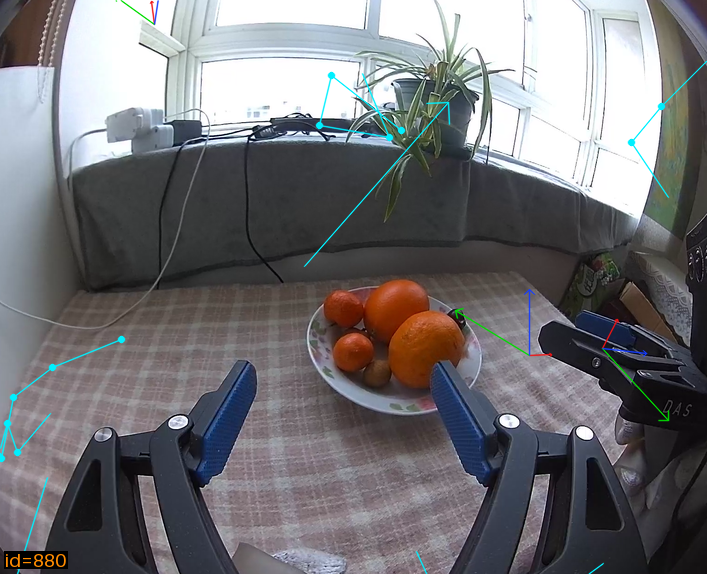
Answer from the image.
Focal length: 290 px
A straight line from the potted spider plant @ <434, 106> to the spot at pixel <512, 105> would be 1360 mm long.
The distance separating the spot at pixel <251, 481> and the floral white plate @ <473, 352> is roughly 239 mm.
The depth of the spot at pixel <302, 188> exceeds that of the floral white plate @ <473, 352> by 102 mm.
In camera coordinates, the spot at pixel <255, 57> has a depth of 774 mm.
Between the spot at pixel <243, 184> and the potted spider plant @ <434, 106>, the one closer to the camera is the potted spider plant @ <434, 106>.
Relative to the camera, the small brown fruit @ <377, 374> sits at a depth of 248 mm.
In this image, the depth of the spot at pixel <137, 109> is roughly 254 mm.
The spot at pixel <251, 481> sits 168 mm from the camera.
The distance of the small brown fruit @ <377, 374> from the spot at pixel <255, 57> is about 1152 mm.
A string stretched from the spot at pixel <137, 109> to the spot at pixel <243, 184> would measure 213 mm.
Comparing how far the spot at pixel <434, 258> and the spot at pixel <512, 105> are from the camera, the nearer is the spot at pixel <434, 258>.
